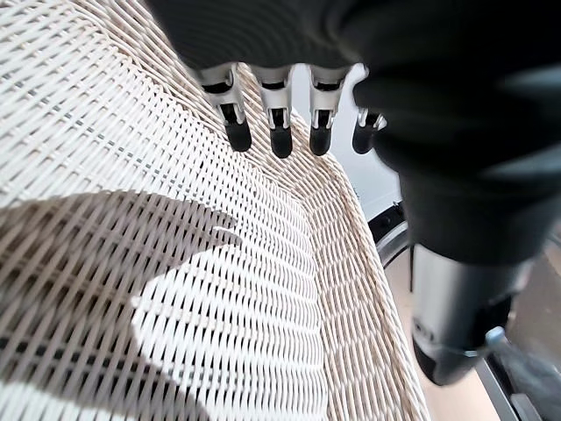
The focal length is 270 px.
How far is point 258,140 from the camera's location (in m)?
0.280

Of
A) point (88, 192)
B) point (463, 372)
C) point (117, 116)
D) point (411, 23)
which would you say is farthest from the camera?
point (117, 116)

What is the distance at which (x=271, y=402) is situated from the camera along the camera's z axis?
0.173 metres

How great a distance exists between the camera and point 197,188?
21.0 centimetres

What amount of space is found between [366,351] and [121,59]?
0.941 feet

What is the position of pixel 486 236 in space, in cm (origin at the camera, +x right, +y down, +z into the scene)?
(3.9, 0.2, 5.4)

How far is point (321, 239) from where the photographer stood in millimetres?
298

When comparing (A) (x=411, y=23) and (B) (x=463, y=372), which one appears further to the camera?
(B) (x=463, y=372)

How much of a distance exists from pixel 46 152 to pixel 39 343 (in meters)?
0.086

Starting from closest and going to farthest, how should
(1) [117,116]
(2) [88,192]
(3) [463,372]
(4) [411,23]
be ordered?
(4) [411,23] < (3) [463,372] < (2) [88,192] < (1) [117,116]

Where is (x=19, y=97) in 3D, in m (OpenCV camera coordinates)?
(-0.127, -0.062, 0.130)

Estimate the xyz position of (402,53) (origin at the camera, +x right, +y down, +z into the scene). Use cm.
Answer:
(2.0, -3.0, 4.8)

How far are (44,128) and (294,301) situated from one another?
19.5 cm

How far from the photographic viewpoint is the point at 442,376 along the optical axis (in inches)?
3.16

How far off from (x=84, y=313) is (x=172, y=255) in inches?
2.24

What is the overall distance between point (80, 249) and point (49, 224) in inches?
0.59

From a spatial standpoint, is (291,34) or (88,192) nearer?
(291,34)

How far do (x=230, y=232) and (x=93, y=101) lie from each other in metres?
0.118

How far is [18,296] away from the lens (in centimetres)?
9.8

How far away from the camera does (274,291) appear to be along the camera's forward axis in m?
0.221

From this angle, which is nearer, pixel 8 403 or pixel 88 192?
pixel 8 403

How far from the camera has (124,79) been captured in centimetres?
19.6

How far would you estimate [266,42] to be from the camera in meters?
0.067
